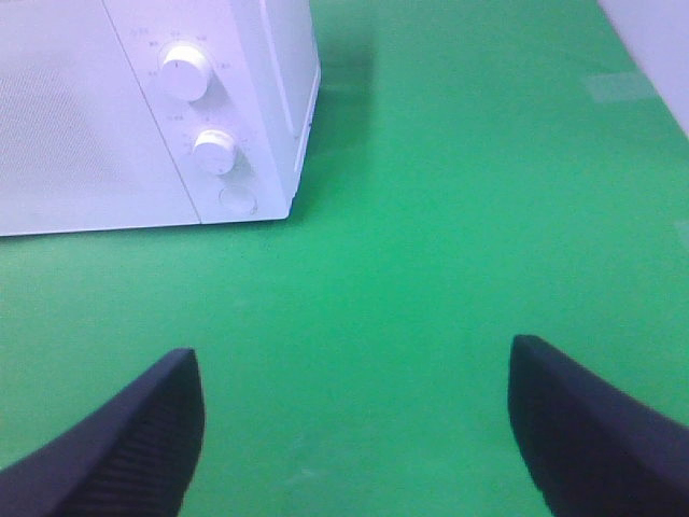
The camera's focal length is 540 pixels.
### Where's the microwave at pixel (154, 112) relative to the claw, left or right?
left

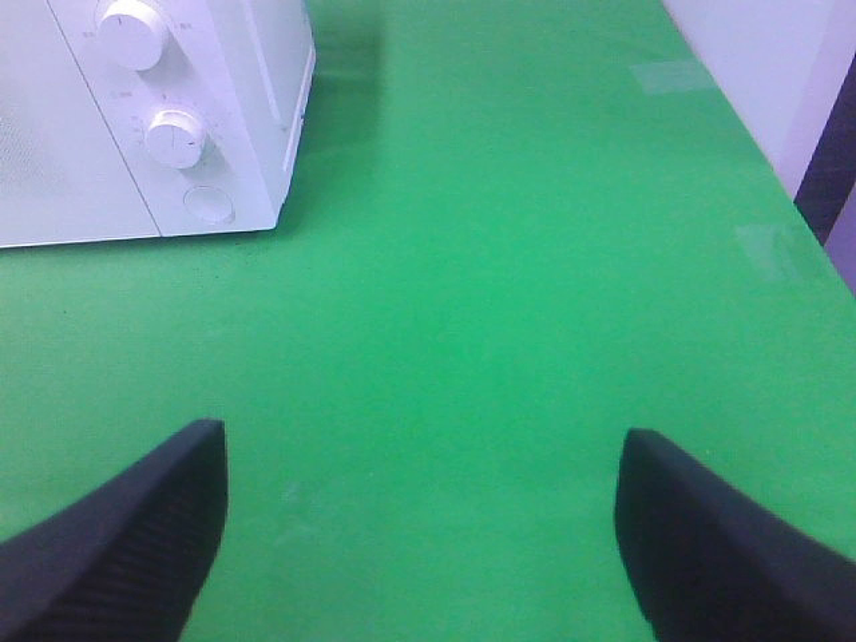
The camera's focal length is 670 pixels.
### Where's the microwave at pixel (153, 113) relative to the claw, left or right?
left

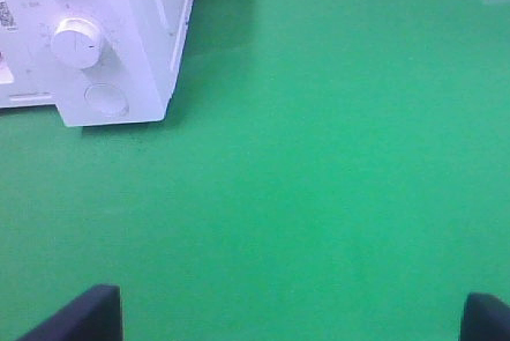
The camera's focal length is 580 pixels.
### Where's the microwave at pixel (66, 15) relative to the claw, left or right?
left

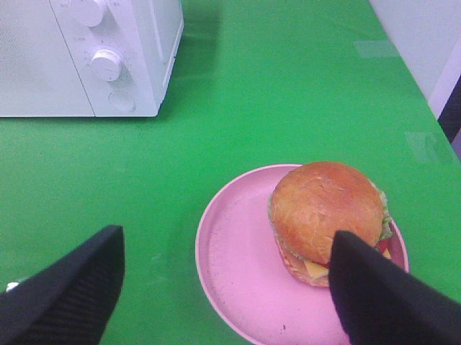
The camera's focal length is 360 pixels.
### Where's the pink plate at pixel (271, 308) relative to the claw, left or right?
right

